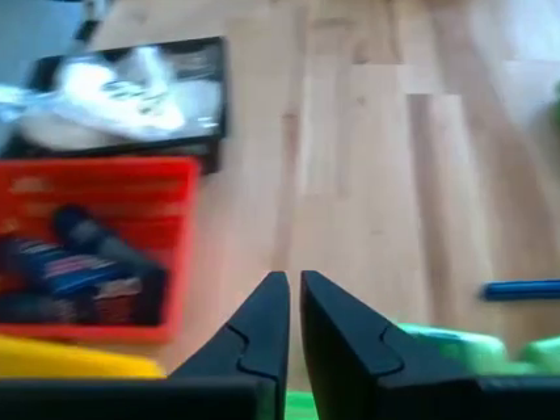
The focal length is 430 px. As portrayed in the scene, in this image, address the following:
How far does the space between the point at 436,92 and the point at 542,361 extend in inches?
9.08

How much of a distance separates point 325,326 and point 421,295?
20.4 cm

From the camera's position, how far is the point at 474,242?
0.933 ft

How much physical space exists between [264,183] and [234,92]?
0.350 feet

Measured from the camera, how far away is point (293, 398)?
187 mm

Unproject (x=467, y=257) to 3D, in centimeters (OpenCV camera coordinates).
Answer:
(12.0, 3.1, 27.8)

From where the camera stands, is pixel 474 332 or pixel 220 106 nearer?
pixel 474 332

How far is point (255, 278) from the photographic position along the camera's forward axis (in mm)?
274

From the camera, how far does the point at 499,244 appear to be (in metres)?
0.28

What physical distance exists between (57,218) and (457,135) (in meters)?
0.30

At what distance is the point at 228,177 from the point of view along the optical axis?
0.32m

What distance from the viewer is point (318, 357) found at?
0.09m

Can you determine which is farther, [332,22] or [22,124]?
[332,22]

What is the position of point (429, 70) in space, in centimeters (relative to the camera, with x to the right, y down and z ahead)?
(13.3, -12.4, 38.3)

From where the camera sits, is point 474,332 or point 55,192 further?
point 55,192

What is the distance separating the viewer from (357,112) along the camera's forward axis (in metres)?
0.36

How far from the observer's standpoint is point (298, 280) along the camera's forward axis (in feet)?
0.90

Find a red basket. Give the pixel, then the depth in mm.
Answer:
(68,244), 261 mm
